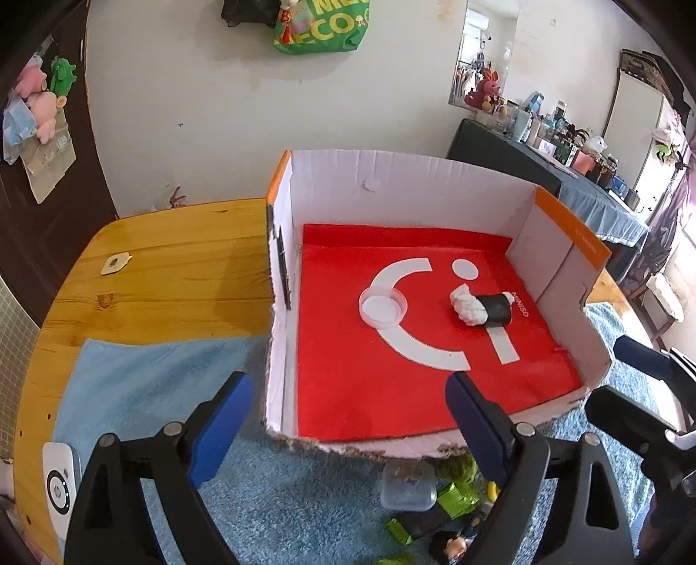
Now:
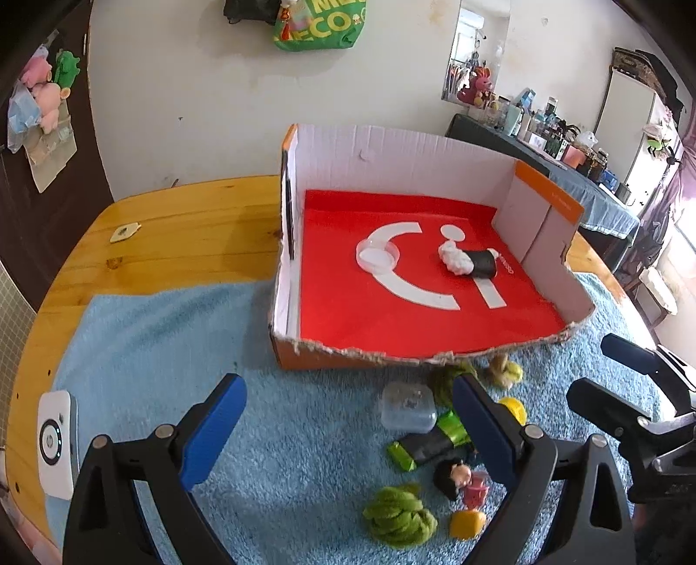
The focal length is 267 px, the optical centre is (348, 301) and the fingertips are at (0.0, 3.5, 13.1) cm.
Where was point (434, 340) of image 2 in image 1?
[441, 412]
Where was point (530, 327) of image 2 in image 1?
[544, 384]
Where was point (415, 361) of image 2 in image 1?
[416, 457]
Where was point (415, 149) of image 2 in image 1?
[426, 177]
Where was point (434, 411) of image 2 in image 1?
[435, 491]
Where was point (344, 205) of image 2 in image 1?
[346, 240]
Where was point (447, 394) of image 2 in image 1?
[449, 471]
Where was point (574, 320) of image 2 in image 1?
[589, 374]
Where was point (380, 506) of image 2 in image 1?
out of view
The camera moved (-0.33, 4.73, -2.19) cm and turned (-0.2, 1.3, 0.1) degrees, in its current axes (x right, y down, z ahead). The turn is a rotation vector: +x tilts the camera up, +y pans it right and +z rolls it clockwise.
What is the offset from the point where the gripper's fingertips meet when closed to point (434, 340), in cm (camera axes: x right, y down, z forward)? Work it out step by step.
In image 1: (441, 412)
Lens distortion: too large to triangulate
Depth by eye ≈ 19.6 cm
Right of the camera ≈ 6.6 cm
Down from the camera ≈ 2.9 cm
From the fingertips = (right, down, depth) − fingertips = (6.6, 2.9, 19.6) − (0.0, 3.5, 13.1) = (6.6, -0.6, 6.5) cm
Would the fingertips close on that exact spot? no
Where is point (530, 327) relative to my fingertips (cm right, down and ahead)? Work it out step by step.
In image 1: (544, 384)
Lens distortion: too large to triangulate
Depth by eye ≈ 20.9 cm
Right of the camera ≈ 17.2 cm
Down from the camera ≈ 2.4 cm
From the fingertips = (right, down, depth) − fingertips = (17.2, 2.4, 20.9) − (0.0, 3.5, 13.1) = (17.2, -1.1, 7.8) cm
Would the fingertips close on that exact spot? no
